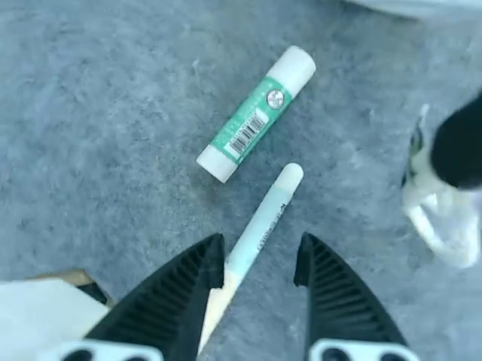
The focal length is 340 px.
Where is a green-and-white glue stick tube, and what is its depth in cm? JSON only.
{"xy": [294, 69], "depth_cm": 18.5}
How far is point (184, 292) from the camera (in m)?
0.098
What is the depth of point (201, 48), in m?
0.218
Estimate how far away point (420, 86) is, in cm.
18.6
